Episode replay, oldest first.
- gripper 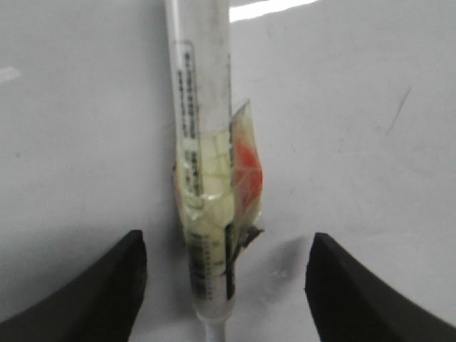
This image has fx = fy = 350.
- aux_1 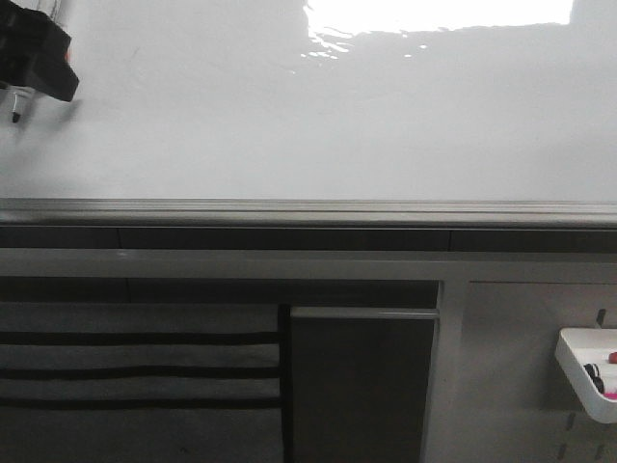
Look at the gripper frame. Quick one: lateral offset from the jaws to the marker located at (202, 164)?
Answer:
0.7 centimeters left
